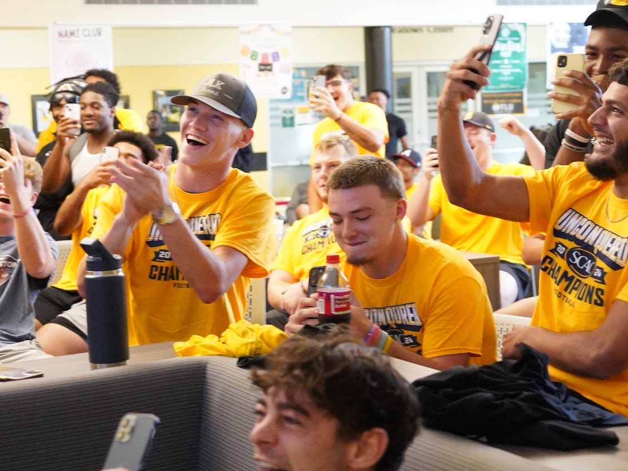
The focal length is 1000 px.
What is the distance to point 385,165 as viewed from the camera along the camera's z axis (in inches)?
105

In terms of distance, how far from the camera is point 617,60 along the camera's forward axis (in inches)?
108

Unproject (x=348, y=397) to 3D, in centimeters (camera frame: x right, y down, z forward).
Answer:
(5, 25, 159)

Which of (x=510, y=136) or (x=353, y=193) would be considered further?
(x=510, y=136)

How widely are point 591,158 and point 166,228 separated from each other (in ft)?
3.47

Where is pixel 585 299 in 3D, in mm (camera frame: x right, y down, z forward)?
(614, 144, 2296)

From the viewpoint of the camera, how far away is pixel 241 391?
2.27m

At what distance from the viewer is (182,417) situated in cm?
244

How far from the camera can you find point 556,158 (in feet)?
9.96

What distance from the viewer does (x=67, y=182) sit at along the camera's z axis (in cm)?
498

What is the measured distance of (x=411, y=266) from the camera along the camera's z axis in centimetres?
261

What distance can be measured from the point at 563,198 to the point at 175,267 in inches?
43.0

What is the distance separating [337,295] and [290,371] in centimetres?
60

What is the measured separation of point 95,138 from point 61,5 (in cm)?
429

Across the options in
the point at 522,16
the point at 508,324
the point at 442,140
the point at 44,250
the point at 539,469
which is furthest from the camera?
the point at 522,16

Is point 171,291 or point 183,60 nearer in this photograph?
point 171,291

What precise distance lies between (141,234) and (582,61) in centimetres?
135

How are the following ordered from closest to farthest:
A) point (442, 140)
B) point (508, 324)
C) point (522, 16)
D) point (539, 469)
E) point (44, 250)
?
point (539, 469)
point (442, 140)
point (508, 324)
point (44, 250)
point (522, 16)

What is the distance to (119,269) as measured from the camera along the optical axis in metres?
2.50

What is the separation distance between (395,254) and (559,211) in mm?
433

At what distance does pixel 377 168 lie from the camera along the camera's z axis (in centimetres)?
263

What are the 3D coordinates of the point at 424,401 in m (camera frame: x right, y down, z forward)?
(0.20, 0.31, 1.87)
